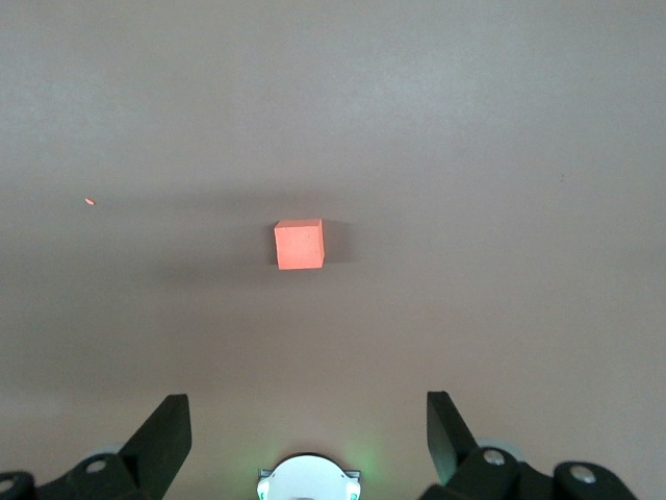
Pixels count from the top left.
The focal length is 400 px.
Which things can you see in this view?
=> I can see an orange-pink block, a tiny orange fleck, a plain greyish surface, two black gripper fingers and a rounded white part at the bottom edge.
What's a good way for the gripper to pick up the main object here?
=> Close the fingers gently on two opposite sides of the block, since it may be soft.
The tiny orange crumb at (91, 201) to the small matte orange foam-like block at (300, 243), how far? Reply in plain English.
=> 13.1 inches or so.
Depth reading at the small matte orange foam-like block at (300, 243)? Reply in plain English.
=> Looks like 21.8 inches.
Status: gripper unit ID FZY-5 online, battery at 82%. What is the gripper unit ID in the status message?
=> The gripper unit ID is FZY-5.
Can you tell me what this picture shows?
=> It shows a small orange-pink block sitting on a plain greyish surface, with black gripper fingers reaching in from the bottom of the view.
